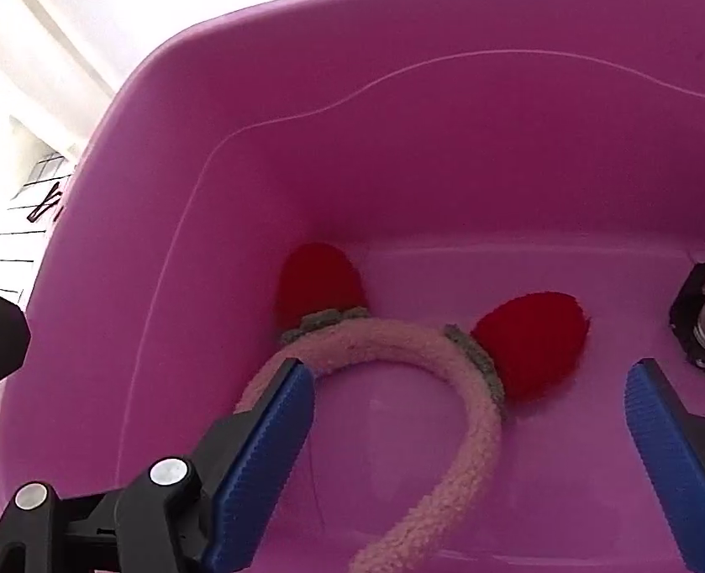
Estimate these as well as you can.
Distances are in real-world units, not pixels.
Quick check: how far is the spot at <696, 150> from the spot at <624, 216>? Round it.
6 cm
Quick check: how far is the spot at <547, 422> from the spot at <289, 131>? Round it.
21 cm
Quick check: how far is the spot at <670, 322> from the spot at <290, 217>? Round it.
24 cm
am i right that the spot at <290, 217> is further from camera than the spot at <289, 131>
yes
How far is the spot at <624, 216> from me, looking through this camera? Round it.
26 cm
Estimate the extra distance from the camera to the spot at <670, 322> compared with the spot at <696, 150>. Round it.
4 cm
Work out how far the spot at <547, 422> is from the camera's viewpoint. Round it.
26 cm
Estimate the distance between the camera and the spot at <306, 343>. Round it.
30 cm
